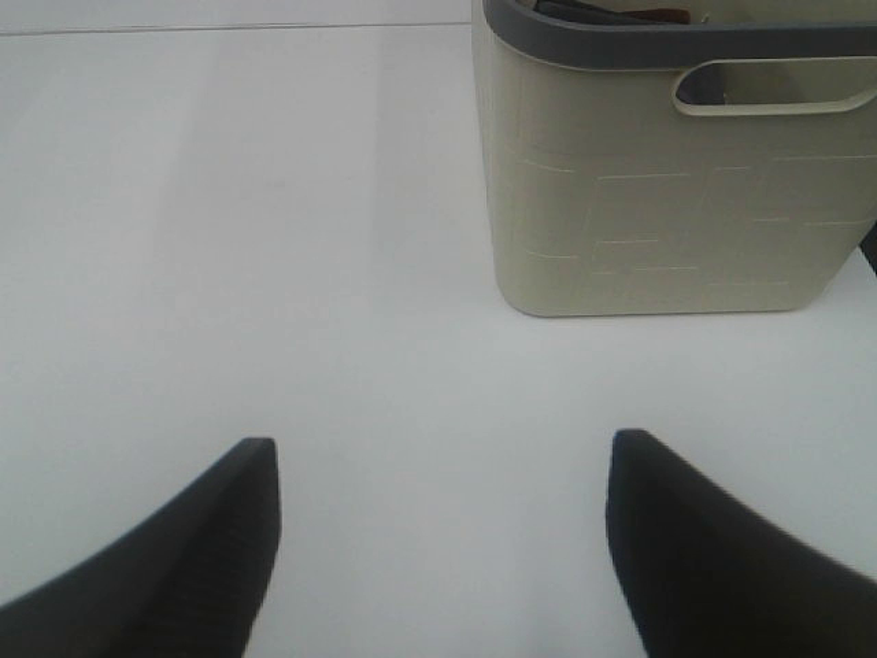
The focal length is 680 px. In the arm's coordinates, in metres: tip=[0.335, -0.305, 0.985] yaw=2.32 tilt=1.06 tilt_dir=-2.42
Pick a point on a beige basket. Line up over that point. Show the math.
Beige basket: pixel (672, 178)
Spot straight below the gripper: below the picture
Gap right in the picture: about 0.129 m
Gap up in the picture: about 0.219 m
Picture right, in the arm's axes = (cos(yaw), sin(yaw)) = (cos(2.32), sin(2.32)) = (-0.681, 0.732)
Picture up, in the arm's axes = (-sin(yaw), cos(yaw)) = (-0.732, -0.681)
Move = gap right * picture right + gap up * picture up = 0.129 * (-0.681, 0.732) + 0.219 * (-0.732, -0.681) = (-0.248, -0.055) m
Target = tip + move = (0.335, -0.305) + (-0.248, -0.055) = (0.087, -0.360) m
Length of the move = sqrt((-0.248)^2 + (-0.055)^2) = 0.254 m
Lined up already (within 0.02 m)? 0.254 >= 0.02, so no
